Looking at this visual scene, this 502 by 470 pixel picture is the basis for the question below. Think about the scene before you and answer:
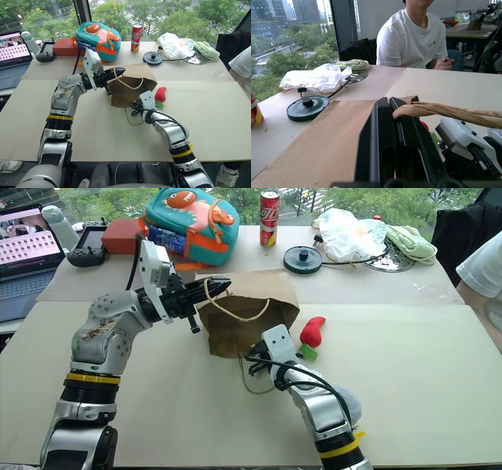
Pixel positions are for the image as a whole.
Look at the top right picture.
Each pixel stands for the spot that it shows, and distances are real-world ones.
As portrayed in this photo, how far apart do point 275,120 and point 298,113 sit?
0.223ft

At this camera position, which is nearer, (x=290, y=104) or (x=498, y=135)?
(x=498, y=135)

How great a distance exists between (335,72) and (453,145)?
0.456 meters

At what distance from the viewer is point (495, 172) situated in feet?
0.436

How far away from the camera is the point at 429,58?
0.893m

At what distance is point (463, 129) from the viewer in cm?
16.0

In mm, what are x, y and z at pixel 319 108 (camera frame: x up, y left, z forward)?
(-34, 144, 401)

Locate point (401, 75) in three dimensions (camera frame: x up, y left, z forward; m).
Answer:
(0.082, -0.104, 0.626)

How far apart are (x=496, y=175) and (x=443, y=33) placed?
2.937 feet

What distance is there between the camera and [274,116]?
41.3 cm

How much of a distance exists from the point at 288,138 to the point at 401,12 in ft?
2.554

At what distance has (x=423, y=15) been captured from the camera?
796 mm

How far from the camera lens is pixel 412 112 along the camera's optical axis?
0.223 ft

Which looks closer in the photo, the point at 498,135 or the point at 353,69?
the point at 498,135

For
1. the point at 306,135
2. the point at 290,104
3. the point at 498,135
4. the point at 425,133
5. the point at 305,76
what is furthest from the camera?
the point at 305,76

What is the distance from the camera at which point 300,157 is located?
24.0 cm

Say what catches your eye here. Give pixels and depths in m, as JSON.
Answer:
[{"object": "white shirt", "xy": [411, 39], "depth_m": 0.822}]

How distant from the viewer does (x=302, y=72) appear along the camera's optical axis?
0.566 m
